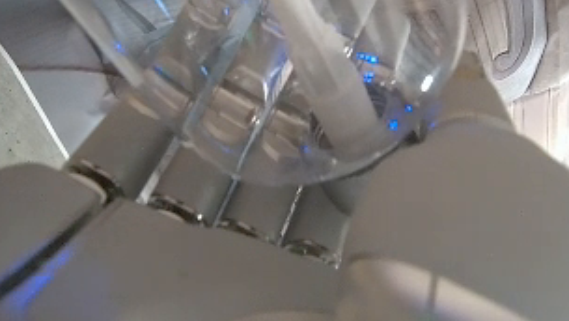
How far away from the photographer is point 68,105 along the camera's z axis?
577 mm

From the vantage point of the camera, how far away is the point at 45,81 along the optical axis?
548 mm

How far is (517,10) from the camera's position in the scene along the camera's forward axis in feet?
1.950

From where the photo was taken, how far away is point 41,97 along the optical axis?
54.6cm

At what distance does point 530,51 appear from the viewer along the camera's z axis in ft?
2.039

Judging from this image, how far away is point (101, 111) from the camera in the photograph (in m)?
0.630

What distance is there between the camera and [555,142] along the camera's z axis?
0.752m
